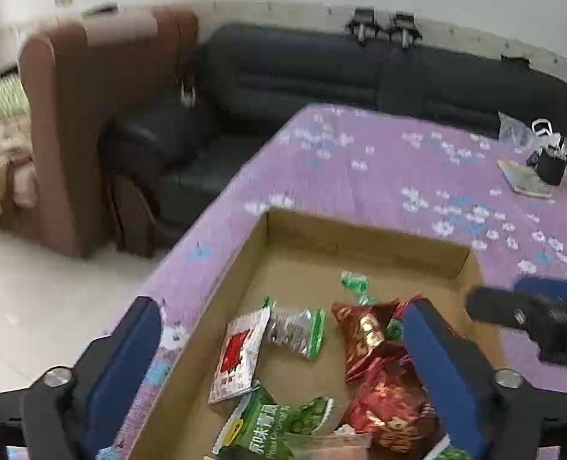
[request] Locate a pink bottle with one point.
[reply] Can't see any pink bottle
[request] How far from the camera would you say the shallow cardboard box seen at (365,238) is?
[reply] 338 mm
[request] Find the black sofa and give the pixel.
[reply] (378,75)
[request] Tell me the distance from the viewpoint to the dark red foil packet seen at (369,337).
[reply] 235 mm
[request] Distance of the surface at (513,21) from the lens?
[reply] 1300 mm
